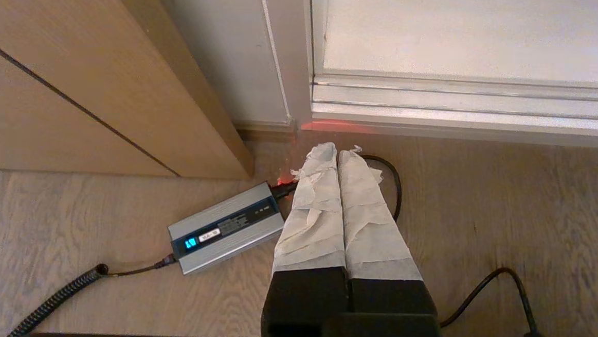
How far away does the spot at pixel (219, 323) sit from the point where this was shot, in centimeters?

I'd say 66.3 cm.

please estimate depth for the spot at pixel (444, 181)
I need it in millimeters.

Depth: 726 mm.

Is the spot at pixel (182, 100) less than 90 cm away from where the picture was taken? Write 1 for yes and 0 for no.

1

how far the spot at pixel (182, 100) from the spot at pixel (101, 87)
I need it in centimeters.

Best guess: 8.8 cm.

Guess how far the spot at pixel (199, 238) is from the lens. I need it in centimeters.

It's 66.0 cm away.

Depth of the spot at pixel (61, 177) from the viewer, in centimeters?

Roughly 77.4 cm.

